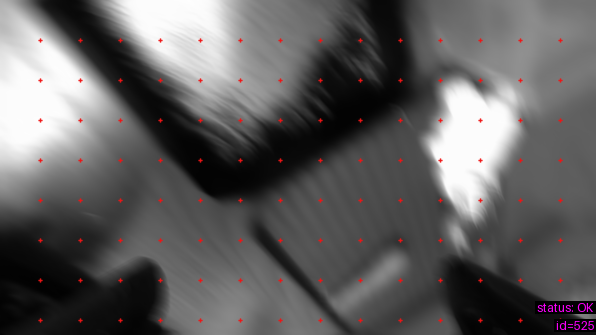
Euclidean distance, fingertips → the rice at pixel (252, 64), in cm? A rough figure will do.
17
